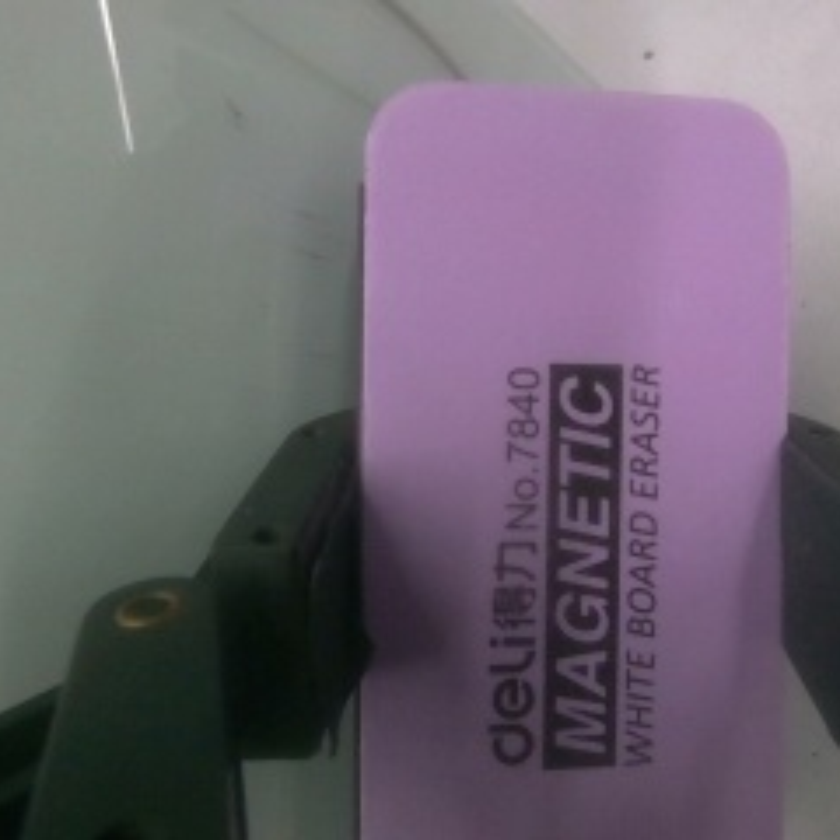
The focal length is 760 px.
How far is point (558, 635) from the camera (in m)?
0.078
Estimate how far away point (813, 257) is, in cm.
14.7
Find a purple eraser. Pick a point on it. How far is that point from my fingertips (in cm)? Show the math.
Where the fingertips would meet: at (551, 470), depth ≈ 11.4 cm
Purple eraser: at (575, 271), depth ≈ 8.0 cm
Ahead = object depth − fingertip depth = 8.0 − 11.4 = -3.4 cm
Right of the fingertips ≈ 0.0 cm
Down from the fingertips ≈ -2.3 cm
Straight-line distance = √(ahead² + right² + down²) = √((-3.4)² + 0.0² + (-2.3)²) = 4.1 cm
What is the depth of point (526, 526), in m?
0.078
